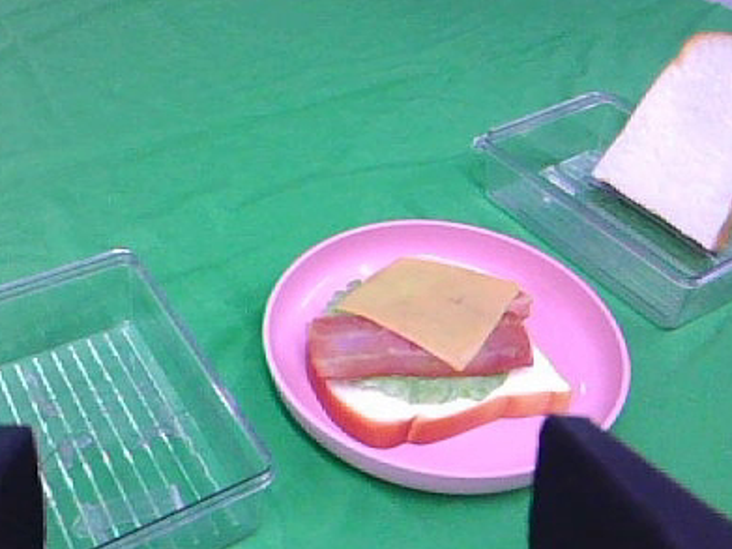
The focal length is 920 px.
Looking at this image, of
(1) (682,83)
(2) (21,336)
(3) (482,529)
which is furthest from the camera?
(1) (682,83)

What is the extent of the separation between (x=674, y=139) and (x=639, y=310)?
0.463ft

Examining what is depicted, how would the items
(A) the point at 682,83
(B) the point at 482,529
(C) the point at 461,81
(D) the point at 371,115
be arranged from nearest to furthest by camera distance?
(B) the point at 482,529
(A) the point at 682,83
(D) the point at 371,115
(C) the point at 461,81

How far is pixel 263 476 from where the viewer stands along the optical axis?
1.434ft

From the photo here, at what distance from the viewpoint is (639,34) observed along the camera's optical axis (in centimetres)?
94.5

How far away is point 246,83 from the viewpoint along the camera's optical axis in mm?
818

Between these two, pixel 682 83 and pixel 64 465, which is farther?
pixel 682 83

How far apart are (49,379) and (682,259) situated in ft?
1.419

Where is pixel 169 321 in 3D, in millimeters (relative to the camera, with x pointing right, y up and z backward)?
(-111, -27, -517)

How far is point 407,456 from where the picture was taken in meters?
0.508

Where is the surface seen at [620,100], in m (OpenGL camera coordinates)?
(0.203, 0.141, -0.764)

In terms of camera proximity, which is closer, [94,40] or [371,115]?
[371,115]

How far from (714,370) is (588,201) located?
174mm

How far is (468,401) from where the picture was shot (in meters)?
0.519

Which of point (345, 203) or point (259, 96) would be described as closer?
point (345, 203)

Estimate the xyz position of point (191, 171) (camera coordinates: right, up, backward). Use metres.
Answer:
(-0.135, 0.080, -0.707)

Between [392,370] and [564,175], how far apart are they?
0.292 m

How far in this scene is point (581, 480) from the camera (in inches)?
4.20

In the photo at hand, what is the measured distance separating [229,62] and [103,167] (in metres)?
0.200

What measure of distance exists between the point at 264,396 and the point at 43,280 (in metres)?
0.147

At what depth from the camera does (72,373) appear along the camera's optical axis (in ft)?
1.757

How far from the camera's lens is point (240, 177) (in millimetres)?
706

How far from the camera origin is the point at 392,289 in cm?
57.4
